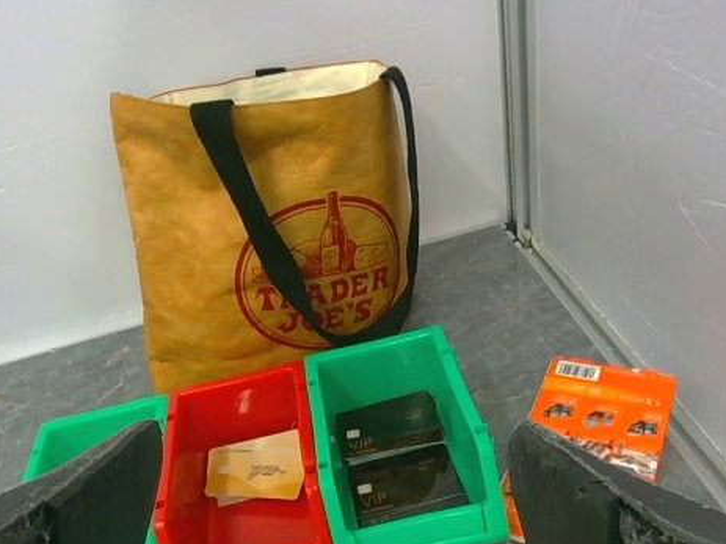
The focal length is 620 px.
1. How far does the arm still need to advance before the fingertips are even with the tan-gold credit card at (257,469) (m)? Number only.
0.184
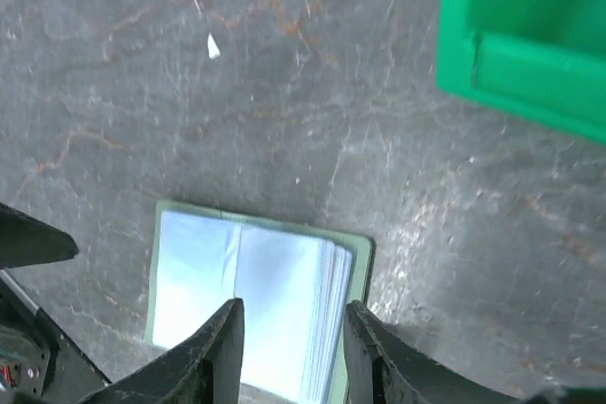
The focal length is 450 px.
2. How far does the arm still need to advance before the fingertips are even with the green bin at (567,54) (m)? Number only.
0.061
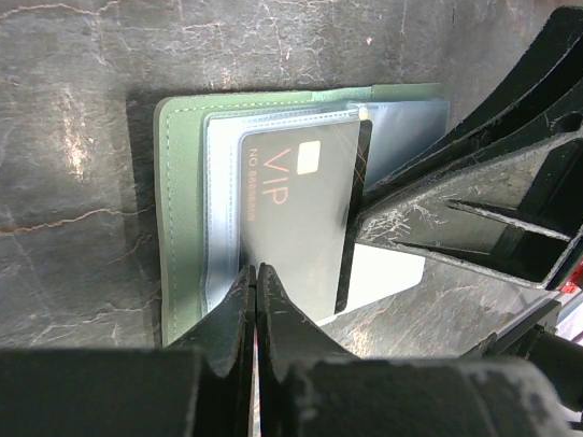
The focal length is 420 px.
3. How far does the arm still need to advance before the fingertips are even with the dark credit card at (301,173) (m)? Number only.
0.027
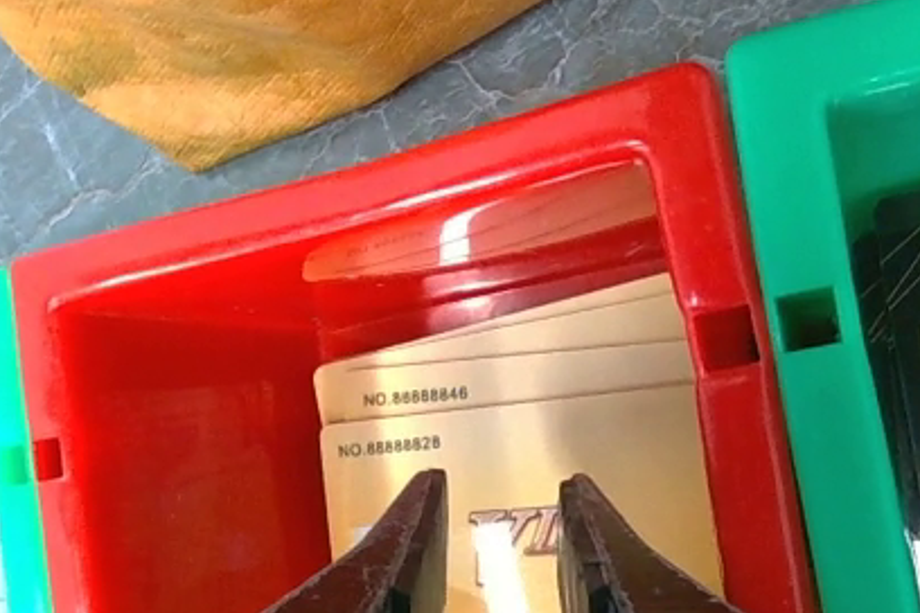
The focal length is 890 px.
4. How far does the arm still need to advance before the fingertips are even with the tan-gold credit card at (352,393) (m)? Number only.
0.043
